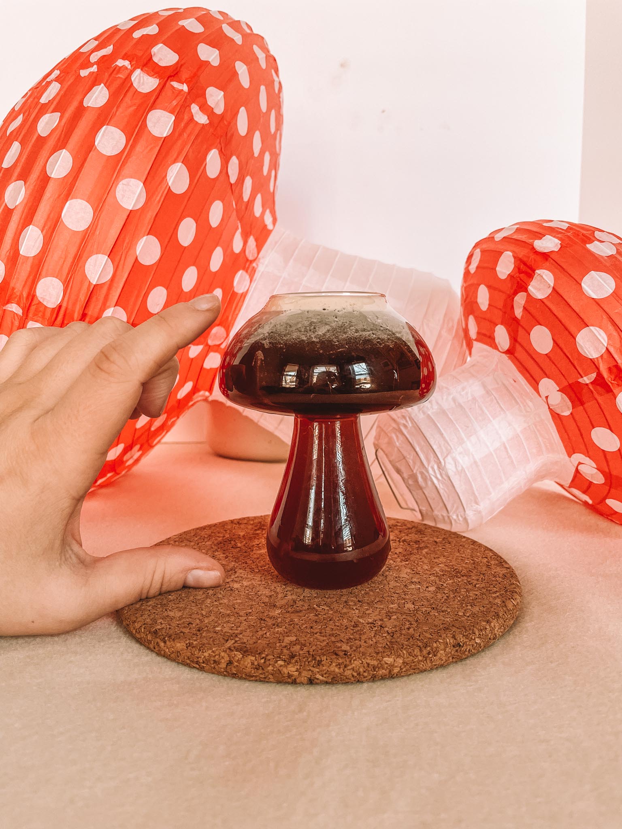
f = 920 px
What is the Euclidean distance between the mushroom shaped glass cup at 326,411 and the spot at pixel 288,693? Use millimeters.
125 millimeters
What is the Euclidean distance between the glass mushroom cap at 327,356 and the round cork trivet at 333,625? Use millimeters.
125 millimeters
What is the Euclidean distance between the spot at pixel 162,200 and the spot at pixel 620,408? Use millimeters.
285 millimeters
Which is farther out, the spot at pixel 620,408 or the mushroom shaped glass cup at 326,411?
the spot at pixel 620,408
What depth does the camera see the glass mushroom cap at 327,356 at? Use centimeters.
40.5 centimeters
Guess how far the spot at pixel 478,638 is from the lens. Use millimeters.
416 millimeters
